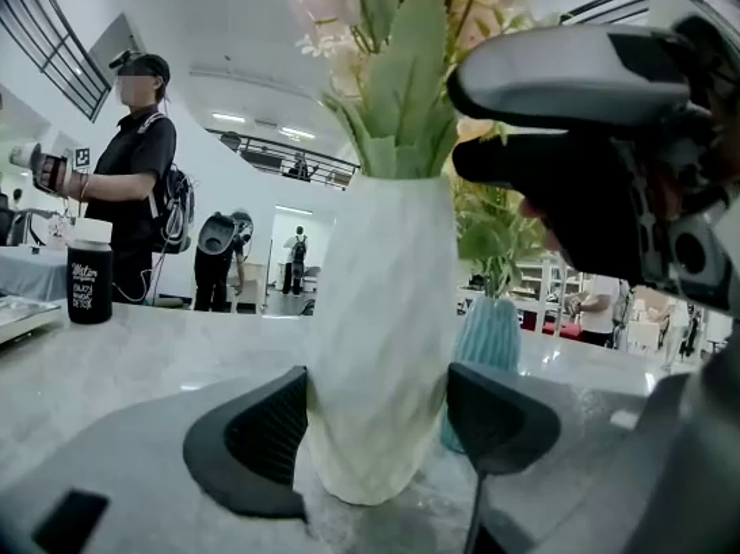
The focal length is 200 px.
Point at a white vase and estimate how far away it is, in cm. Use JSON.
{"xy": [382, 331], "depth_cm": 7.3}
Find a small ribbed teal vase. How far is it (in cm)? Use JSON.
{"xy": [488, 340], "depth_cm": 12.4}
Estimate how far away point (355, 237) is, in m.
0.077
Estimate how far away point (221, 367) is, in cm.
19.4
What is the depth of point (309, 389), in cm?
7.8
